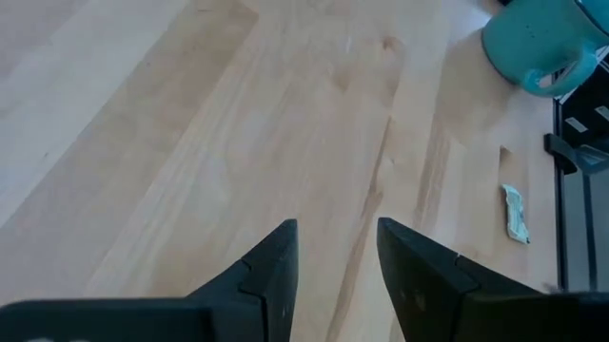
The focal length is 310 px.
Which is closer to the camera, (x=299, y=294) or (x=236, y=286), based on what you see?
(x=236, y=286)

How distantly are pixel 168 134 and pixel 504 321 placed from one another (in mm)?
193

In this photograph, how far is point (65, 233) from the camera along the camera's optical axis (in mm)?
156

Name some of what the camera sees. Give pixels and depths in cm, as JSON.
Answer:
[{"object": "mug", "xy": [533, 43], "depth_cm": 33.5}, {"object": "sachet", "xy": [516, 211], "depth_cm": 30.4}]

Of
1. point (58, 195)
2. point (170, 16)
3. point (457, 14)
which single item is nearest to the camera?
point (58, 195)

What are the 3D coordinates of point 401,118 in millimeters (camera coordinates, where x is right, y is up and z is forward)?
(86, 51, 282)

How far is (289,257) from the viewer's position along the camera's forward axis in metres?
0.084

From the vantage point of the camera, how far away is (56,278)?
5.89 inches

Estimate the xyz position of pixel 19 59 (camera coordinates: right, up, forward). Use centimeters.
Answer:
(-16.1, 6.4, 17.1)

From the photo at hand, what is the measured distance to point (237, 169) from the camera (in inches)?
8.03

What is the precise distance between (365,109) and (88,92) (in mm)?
200

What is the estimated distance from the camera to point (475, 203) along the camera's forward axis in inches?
11.35

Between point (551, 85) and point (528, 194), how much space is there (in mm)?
128

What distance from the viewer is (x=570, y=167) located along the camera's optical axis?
14.78 inches

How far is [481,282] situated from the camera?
0.062 metres

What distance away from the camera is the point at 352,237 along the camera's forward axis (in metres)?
0.223

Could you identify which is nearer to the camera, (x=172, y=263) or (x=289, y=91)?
(x=172, y=263)

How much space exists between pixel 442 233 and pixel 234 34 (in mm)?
233
